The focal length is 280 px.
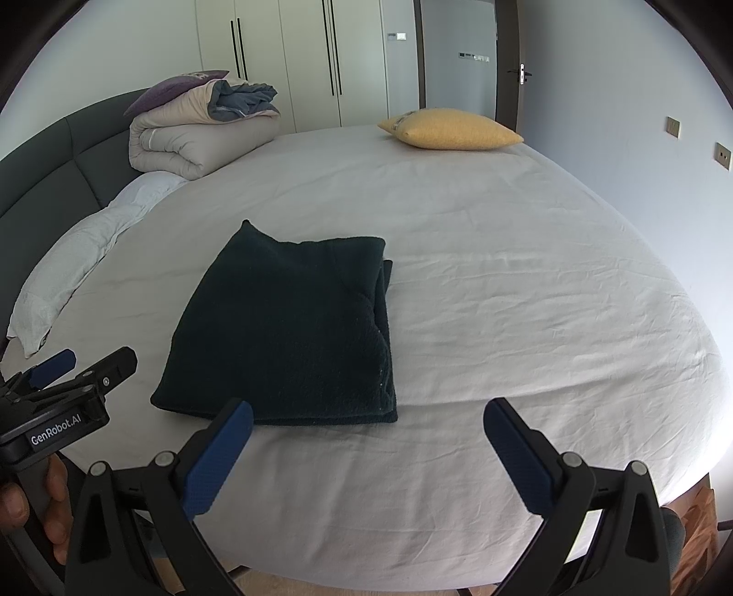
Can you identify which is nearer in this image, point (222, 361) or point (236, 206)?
point (222, 361)

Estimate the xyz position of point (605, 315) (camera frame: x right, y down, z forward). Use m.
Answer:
(0.313, -0.003, 0.281)

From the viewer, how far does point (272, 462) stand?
209 millimetres

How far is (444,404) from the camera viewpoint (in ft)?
0.771

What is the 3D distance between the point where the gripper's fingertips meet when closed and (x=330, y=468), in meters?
0.117

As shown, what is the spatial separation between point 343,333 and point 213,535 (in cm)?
23.0

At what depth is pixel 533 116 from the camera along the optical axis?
5.591 ft

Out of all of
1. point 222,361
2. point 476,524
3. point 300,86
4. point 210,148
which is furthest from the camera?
point 300,86

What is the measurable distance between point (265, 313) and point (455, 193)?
19.25 inches

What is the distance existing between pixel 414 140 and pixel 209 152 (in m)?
0.864

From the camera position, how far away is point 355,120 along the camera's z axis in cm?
208.6

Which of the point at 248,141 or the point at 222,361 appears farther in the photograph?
the point at 248,141

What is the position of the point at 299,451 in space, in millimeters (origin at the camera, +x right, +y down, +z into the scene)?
(-59, 112, 216)

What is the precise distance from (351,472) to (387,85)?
2.727 metres

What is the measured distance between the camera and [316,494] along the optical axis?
0.190 metres

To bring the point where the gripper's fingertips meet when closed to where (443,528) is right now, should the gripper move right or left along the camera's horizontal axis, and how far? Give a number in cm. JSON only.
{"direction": "right", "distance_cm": 5.4}

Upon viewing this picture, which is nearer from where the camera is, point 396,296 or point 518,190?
point 396,296

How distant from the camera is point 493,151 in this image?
85.2 cm

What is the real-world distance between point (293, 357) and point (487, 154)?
0.965 meters

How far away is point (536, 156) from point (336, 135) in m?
0.937

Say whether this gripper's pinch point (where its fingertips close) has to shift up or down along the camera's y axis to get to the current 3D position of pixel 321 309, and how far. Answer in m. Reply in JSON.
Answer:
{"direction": "up", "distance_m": 0.045}

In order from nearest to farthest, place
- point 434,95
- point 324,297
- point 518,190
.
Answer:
point 324,297, point 518,190, point 434,95

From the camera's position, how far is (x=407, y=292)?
34.1 cm

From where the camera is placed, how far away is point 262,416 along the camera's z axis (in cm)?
22.4

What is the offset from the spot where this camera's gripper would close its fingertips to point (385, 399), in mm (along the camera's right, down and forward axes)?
(13, 30, 97)

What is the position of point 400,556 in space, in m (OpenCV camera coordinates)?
(0.023, 0.171, 0.150)

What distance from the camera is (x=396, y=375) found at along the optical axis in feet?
0.853
